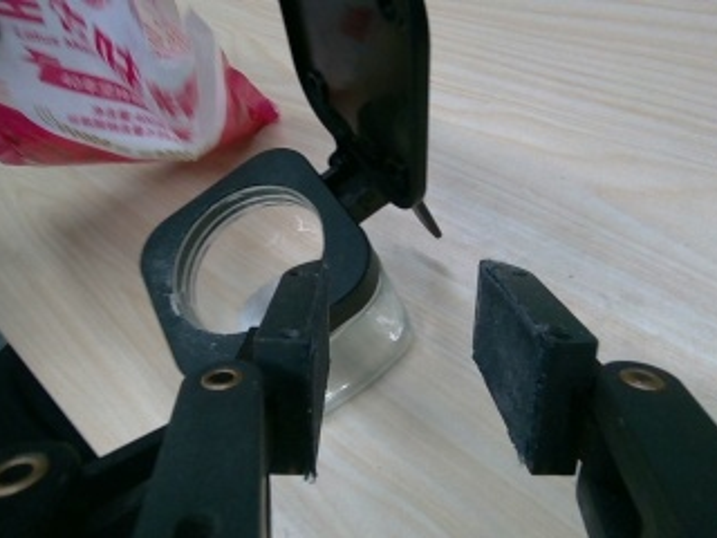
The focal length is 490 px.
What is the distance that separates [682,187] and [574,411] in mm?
194

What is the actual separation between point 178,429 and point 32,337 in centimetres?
29.6

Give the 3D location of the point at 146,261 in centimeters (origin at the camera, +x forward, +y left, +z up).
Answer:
(17.9, 7.8, 0.3)

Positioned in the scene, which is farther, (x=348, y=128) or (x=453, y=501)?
(x=453, y=501)

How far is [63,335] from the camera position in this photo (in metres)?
0.290

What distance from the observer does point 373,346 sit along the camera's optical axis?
8.82 inches

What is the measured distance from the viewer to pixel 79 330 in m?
0.288

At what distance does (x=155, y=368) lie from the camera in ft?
0.861

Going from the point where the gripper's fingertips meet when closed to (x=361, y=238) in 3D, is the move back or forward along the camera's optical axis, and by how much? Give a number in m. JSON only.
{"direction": "forward", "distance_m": 0.045}

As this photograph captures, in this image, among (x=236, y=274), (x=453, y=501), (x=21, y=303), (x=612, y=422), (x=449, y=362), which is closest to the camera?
(x=612, y=422)

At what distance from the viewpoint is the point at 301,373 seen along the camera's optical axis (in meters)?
0.074

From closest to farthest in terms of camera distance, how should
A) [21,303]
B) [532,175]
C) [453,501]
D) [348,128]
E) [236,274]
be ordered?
[348,128]
[453,501]
[532,175]
[236,274]
[21,303]

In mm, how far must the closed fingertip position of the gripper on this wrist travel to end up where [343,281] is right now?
43

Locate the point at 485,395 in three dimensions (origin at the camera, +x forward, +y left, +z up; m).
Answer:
(0.206, -0.054, -0.054)

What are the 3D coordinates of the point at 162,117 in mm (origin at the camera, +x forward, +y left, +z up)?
(216, 87, 67)

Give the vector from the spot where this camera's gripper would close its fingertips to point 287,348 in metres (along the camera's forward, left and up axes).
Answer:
(-0.039, 0.020, -0.003)

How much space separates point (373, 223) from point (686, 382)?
0.155 m

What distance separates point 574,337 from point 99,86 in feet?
0.696

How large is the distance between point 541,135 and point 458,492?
7.02 inches

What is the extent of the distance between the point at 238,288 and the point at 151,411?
0.255 ft

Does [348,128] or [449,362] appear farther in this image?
[449,362]

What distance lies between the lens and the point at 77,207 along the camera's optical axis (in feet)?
1.098

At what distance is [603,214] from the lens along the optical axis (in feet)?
0.739

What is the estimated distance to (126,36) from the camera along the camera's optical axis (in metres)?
0.191

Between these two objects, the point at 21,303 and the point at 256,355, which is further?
the point at 21,303

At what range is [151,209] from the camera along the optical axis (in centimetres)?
31.2

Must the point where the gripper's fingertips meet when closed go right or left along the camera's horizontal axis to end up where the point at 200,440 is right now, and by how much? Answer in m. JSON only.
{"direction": "left", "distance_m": 0.029}
